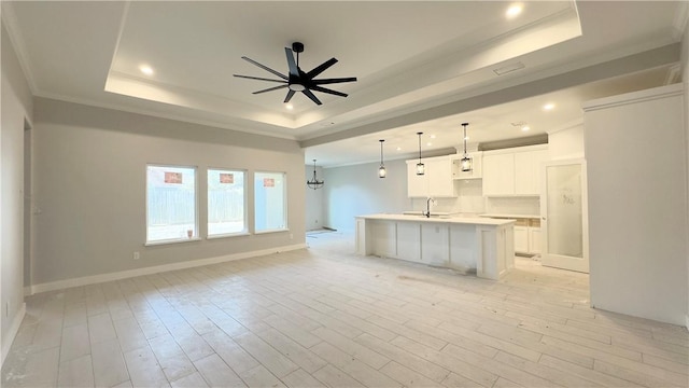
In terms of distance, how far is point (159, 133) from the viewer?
17.4 ft

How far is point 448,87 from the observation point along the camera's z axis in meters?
4.07

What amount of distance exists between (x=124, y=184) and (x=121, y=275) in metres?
1.54

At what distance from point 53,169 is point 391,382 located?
5.53 meters

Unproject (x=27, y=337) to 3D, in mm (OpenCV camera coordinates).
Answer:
(-3075, 1394, 2764)

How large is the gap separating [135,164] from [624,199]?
7084mm

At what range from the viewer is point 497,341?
263 cm

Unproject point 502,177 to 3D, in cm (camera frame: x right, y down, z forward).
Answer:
(387, -41, 698)

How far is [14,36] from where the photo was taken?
8.87 ft

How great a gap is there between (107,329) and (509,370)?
3822 mm

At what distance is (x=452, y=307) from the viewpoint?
3422 millimetres

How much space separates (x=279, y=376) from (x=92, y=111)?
5.16 metres

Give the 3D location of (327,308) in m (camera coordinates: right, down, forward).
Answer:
(-0.20, 1.38, 3.44)

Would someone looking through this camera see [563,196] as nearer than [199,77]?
No

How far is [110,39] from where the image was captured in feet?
9.28

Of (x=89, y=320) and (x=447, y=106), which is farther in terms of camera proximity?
(x=447, y=106)

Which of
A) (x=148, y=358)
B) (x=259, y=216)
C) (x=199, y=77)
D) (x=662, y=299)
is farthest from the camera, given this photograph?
(x=259, y=216)

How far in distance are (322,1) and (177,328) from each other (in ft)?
11.7

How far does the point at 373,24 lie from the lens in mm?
3045

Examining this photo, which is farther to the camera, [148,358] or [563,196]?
[563,196]

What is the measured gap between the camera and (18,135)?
3.18 metres

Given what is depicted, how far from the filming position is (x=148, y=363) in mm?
2342

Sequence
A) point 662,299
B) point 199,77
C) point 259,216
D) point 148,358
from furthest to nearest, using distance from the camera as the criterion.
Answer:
point 259,216, point 199,77, point 662,299, point 148,358
